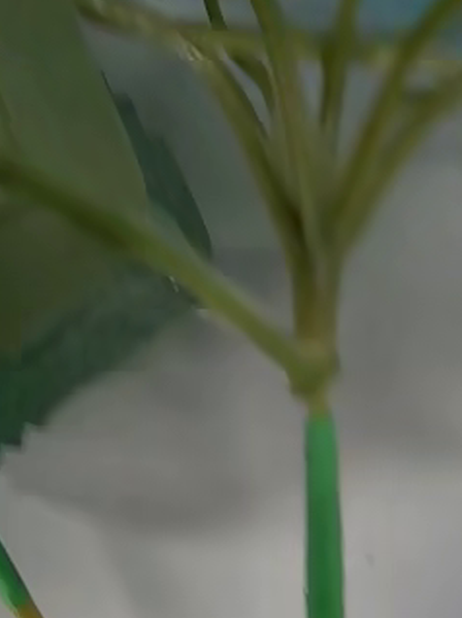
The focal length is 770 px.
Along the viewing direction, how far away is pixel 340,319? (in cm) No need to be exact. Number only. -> 12
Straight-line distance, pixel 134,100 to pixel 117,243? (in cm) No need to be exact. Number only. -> 7
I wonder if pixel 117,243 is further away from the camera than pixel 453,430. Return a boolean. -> false
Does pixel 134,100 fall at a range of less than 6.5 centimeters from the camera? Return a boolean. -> false
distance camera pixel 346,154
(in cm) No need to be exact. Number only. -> 12
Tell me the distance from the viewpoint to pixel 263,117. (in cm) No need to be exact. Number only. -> 12
